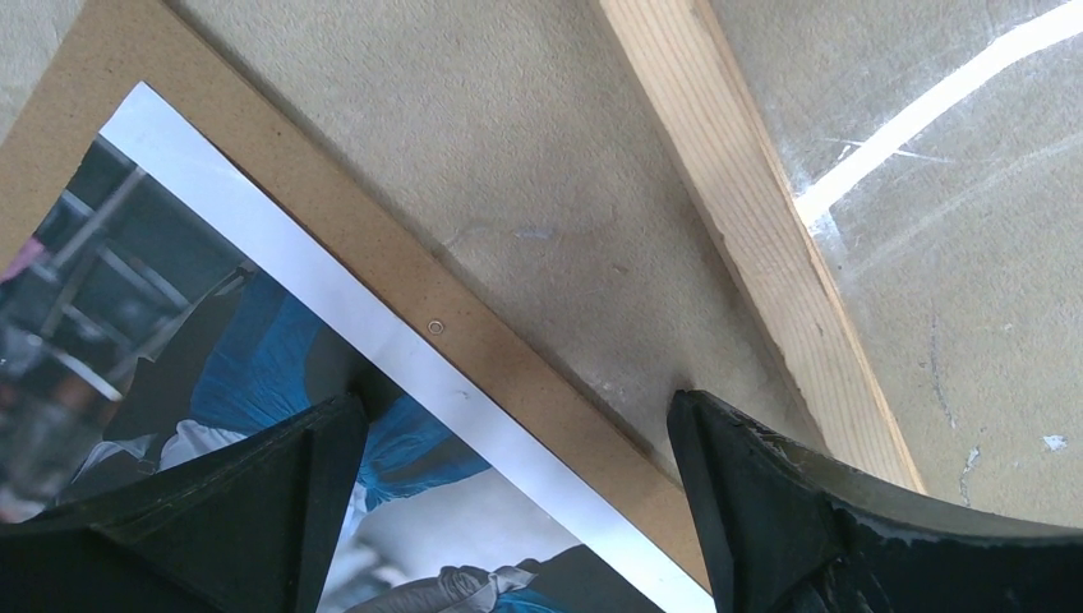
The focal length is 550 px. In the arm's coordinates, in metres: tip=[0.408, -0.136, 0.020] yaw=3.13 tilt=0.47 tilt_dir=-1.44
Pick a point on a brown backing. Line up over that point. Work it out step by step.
Brown backing: at (129, 45)
Going straight down, the gripper lands at: (521, 402)
Offset right in the picture ≈ -0.084 m
Offset up in the picture ≈ 0.088 m
Picture right, in the arm's axes = (cos(yaw), sin(yaw)) = (cos(3.13), sin(3.13)) = (-1.000, 0.012)
Picture up, in the arm's axes = (-sin(yaw), cos(yaw)) = (-0.012, -1.000)
Move = offset right * picture right + offset up * picture up = -0.084 * (-1.000, 0.012) + 0.088 * (-0.012, -1.000) = (0.083, -0.089) m
New position = tip + move = (0.408, -0.136) + (0.083, -0.089) = (0.491, -0.225) m
Length of the move = sqrt(0.083^2 + (-0.089)^2) = 0.122 m
Already lined up (within 0.02 m)? 0.122 >= 0.02, so no
